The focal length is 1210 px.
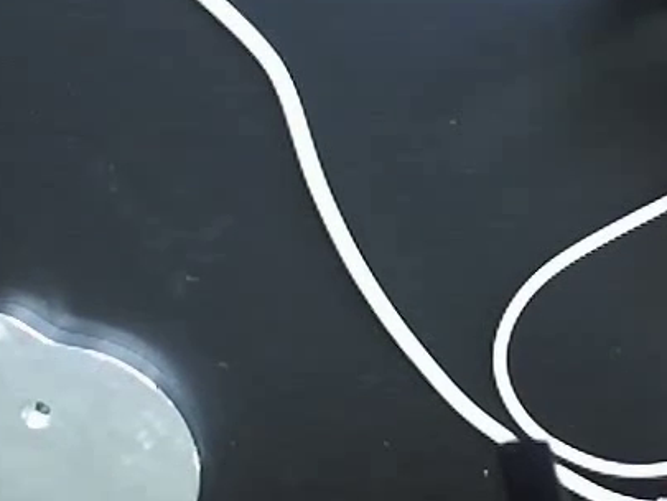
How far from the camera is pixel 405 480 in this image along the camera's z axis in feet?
2.21

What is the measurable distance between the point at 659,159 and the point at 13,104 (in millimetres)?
326

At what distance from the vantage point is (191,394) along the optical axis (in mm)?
668

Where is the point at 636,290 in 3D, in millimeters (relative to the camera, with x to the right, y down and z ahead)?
(161, 21, 632)

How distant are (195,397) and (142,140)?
14.2 cm

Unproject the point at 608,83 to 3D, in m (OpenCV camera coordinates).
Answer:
(0.137, -0.082, 0.605)

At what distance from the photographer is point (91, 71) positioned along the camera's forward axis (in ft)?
2.04

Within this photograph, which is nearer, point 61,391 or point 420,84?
point 420,84

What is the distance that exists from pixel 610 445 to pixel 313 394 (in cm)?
16.8

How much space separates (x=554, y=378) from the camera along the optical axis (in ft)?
2.13

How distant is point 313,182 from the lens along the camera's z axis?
2.059 ft

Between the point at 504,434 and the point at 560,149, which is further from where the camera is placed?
the point at 504,434

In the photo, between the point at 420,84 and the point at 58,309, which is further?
the point at 58,309

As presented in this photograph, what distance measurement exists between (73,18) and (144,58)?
0.124ft

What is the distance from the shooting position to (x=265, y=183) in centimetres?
63.2

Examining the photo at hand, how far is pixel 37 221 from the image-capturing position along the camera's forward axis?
647 millimetres

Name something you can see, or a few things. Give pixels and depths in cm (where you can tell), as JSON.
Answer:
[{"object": "thin white cord", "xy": [335, 221]}, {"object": "metal plate", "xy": [13, 467], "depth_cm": 67.0}]

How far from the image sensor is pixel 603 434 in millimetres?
655
